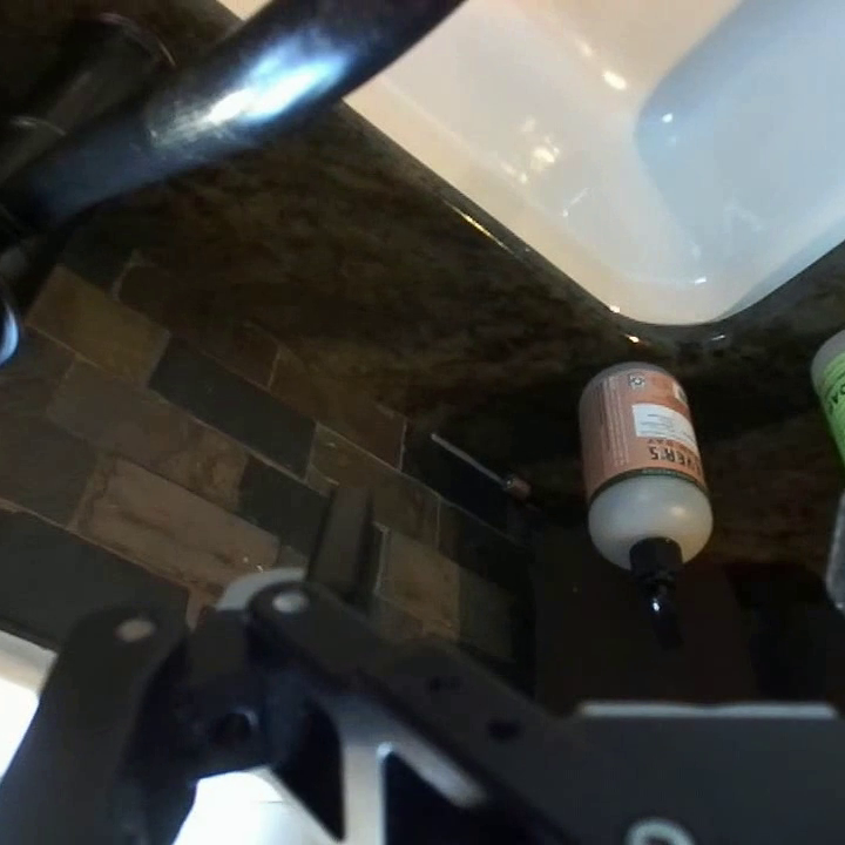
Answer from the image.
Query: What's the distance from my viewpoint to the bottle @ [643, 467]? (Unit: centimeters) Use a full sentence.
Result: From where the picture was taken, the bottle @ [643, 467] is about 46.4 cm away.
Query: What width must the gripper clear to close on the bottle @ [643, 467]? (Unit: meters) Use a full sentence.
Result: The physical width of the bottle @ [643, 467] comes out to 0.064 m.
